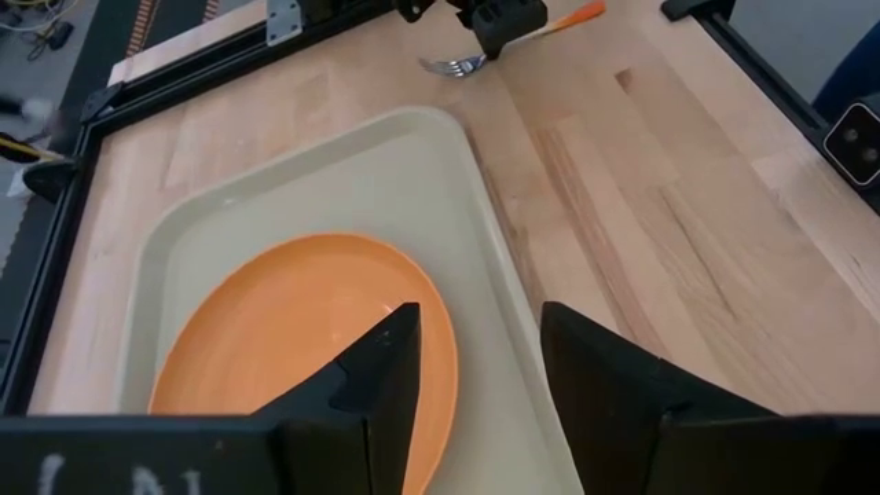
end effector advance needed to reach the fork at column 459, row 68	434 millimeters.
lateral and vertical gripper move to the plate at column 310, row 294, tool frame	127 millimeters to the left, then 111 millimeters down.
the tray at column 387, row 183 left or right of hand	Left.
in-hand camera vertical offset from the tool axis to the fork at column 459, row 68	80 millimeters up.
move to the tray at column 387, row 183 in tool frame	67 millimeters to the left, then 30 millimeters down, then 336 millimeters forward.
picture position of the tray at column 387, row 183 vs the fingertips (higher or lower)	Higher.
